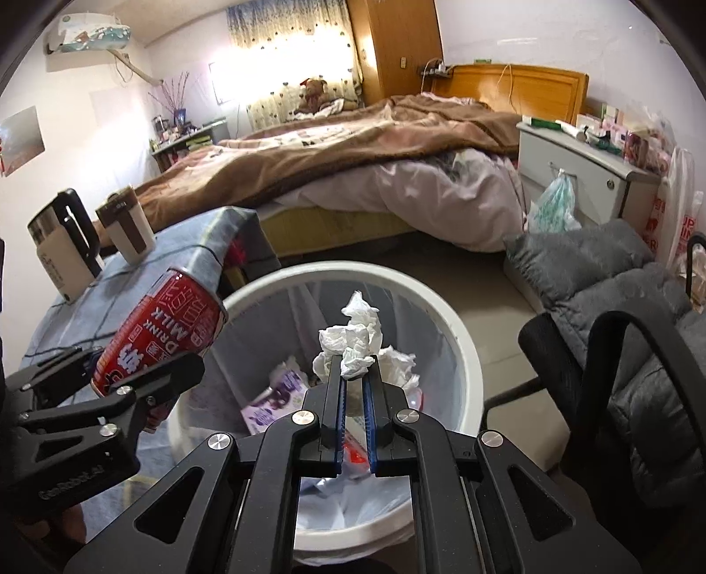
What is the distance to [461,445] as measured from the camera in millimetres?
69

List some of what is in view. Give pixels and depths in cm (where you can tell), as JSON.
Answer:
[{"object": "tall wooden wardrobe", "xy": [392, 48]}, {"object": "patterned curtain", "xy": [291, 58]}, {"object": "floor", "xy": [467, 274], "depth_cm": 97.2}, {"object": "brown blanket", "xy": [353, 141], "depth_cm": 75.6}, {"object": "stuffed bear", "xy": [313, 95], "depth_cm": 210.7}, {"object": "white trash bin", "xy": [463, 353], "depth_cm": 17.7}]

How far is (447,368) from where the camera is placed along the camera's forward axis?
19.9cm

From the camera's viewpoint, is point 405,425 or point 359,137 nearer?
point 405,425

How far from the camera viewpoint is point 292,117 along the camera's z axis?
7.222ft

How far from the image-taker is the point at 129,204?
12.47 inches

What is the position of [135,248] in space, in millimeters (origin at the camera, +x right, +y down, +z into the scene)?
(-362, -81, 344)

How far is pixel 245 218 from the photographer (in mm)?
503

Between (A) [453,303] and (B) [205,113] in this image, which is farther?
(B) [205,113]

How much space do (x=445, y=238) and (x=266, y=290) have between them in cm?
66.6

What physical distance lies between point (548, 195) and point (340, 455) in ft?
2.491

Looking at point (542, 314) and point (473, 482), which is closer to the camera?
point (473, 482)

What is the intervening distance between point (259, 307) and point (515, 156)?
0.924 meters

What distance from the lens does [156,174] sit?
1979 millimetres

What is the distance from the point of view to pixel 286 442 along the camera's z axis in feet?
0.220

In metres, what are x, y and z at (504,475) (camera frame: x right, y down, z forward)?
(0.038, 0.045, 0.049)

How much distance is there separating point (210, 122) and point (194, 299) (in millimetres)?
3067

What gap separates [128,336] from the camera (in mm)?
101
